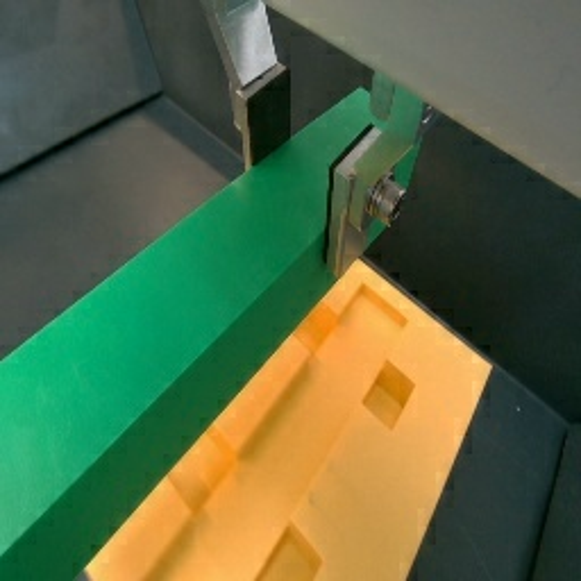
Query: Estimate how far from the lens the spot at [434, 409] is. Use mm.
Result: 224 millimeters
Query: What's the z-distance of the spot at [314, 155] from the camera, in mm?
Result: 145 millimeters
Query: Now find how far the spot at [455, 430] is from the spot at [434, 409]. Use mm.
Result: 14 millimeters
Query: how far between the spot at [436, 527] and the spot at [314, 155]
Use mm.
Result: 211 millimeters
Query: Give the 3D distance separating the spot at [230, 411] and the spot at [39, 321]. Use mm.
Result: 196 millimeters
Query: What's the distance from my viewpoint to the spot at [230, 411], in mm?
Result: 218 millimeters
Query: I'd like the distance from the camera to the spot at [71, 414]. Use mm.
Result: 87 millimeters
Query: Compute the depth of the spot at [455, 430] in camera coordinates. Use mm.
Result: 218 millimeters
